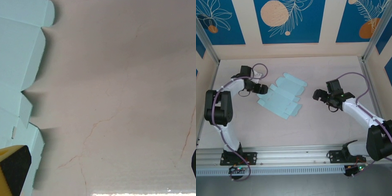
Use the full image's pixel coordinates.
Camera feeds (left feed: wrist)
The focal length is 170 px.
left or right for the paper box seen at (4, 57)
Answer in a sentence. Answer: Relative to the end effector, the paper box seen at (4, 57) falls on the left.
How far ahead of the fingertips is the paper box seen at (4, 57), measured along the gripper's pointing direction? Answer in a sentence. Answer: The along-axis distance from the fingertips to the paper box seen at (4, 57) works out to 200 mm.
